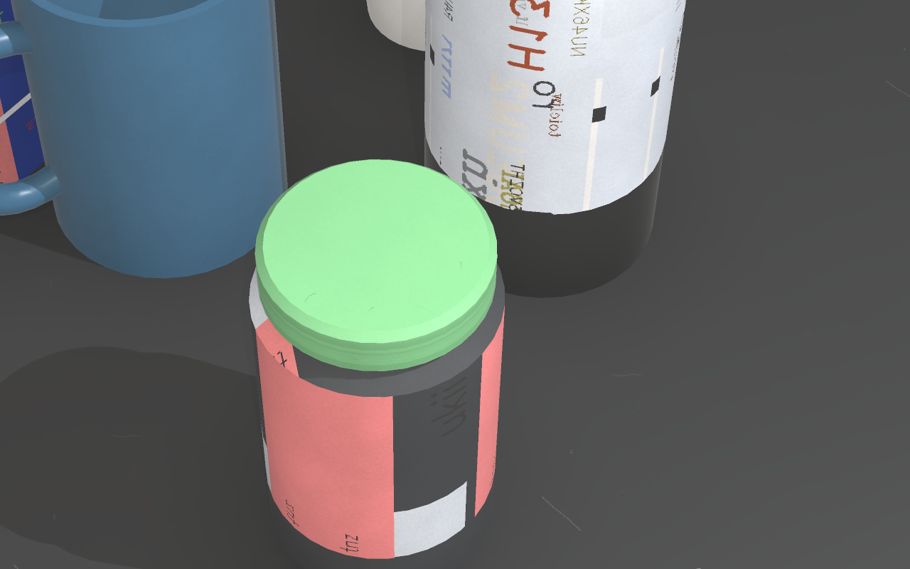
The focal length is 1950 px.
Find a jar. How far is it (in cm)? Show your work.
Pixel: (378, 366)
Endpoints: (255, 364), (500, 364)
Span in the image = 500 - 255 = 245 px
True span ≈ 6.2 cm
Distance = focal length · true span / span in the image = 1950 · 6.2 / 245 = 49.3 cm
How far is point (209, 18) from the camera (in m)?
0.547
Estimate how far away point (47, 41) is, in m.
0.553
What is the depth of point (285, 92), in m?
0.677
